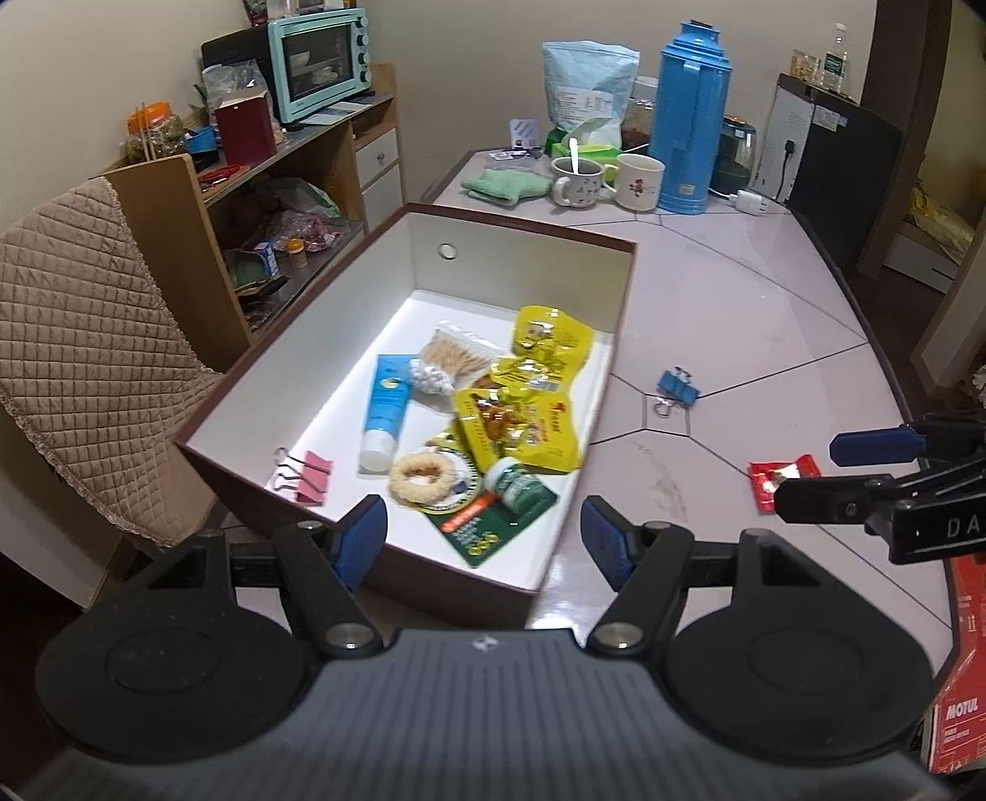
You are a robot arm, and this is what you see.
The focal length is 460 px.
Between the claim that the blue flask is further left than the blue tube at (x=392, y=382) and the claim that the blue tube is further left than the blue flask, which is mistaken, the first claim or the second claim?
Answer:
the first claim
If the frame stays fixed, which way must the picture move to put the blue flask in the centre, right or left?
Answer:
left
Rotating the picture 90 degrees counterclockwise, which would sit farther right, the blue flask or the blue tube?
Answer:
the blue tube
